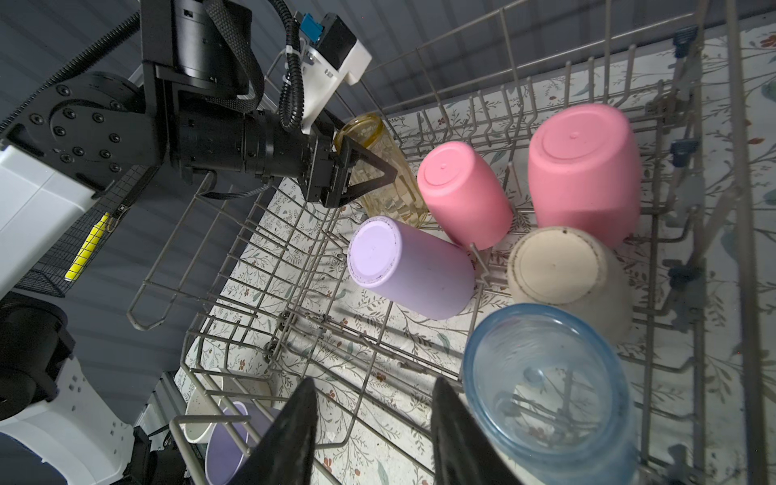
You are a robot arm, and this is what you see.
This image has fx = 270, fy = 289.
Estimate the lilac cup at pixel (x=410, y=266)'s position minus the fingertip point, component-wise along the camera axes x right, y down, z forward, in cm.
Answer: (3.1, -2.7, 12.9)
